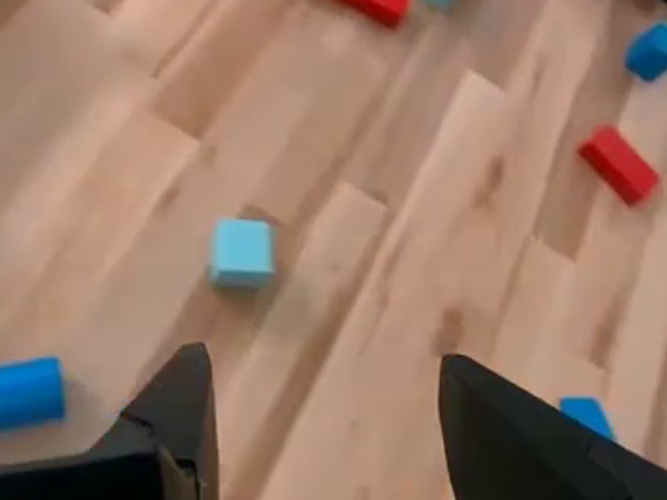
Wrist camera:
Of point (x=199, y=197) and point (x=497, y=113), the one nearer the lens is point (x=199, y=197).
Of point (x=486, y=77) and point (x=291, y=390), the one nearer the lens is point (x=291, y=390).
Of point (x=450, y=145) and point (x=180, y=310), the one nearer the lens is point (x=180, y=310).
